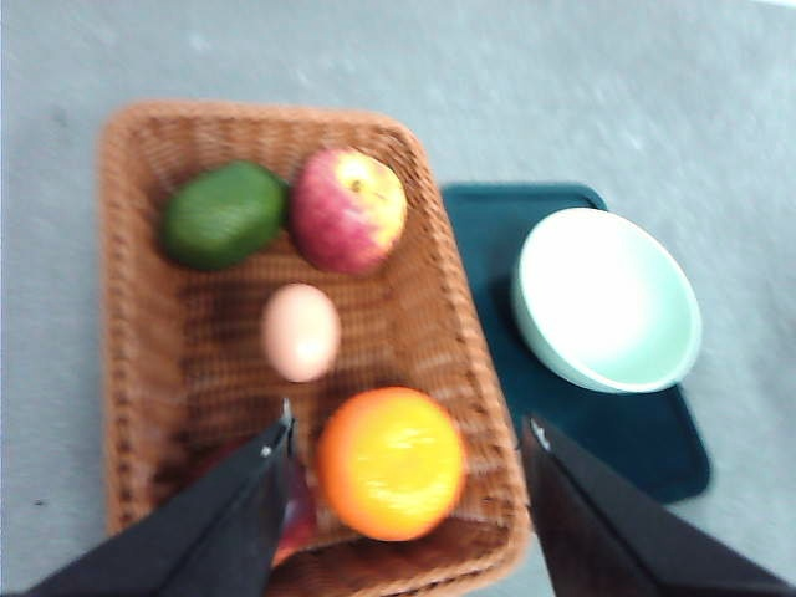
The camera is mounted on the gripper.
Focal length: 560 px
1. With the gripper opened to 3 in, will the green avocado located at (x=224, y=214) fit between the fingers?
yep
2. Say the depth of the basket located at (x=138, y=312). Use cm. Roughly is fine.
about 29 cm
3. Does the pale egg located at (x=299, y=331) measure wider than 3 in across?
nope
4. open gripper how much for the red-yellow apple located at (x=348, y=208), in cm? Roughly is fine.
about 7 cm
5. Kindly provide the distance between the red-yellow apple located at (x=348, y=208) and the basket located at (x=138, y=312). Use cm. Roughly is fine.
about 13 cm
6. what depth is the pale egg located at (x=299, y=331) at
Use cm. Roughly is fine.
about 32 cm
